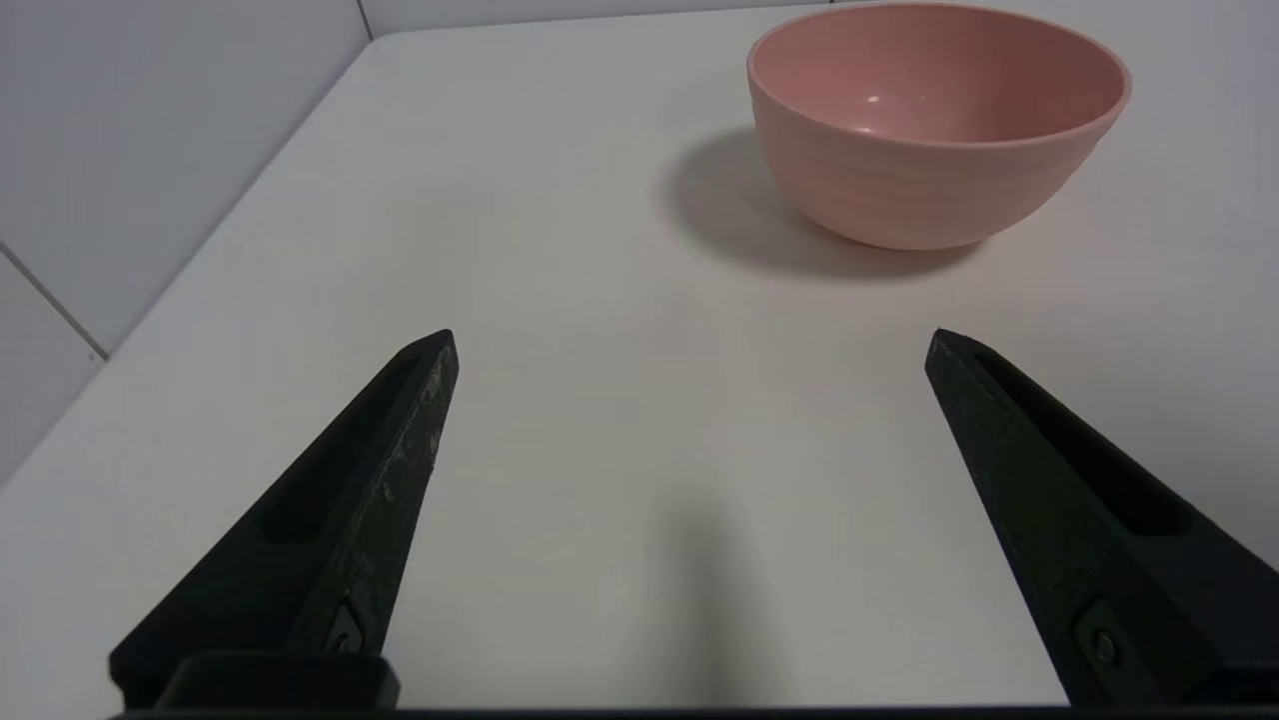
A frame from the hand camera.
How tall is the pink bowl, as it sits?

Around 3.0 inches.

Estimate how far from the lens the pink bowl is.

Around 13.1 inches.

